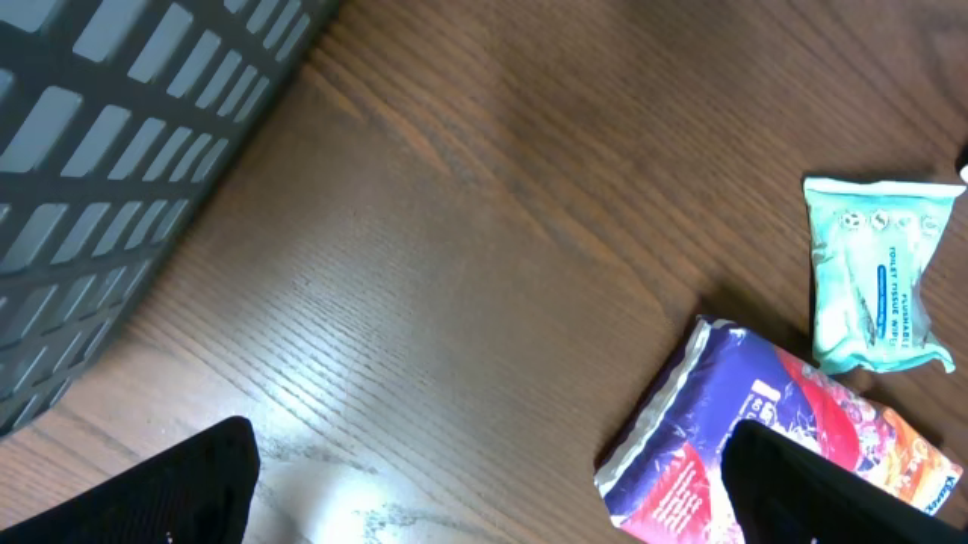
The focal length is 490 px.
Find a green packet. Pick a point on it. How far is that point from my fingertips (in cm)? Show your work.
Where the fingertips would meet: at (483, 447), depth ≈ 9.5 cm
Green packet: at (879, 221), depth ≈ 29.1 cm
Forward = object depth − fingertip depth = 29.1 − 9.5 = 19.6 cm
Right of the fingertips ≈ 23.6 cm
Down from the fingertips ≈ -6.5 cm
Straight-line distance = √(forward² + right² + down²) = √(19.6² + 23.6² + (-6.5)²) = 31.4 cm
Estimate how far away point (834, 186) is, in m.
0.306
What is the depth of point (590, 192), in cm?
30.6
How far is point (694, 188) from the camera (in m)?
0.311
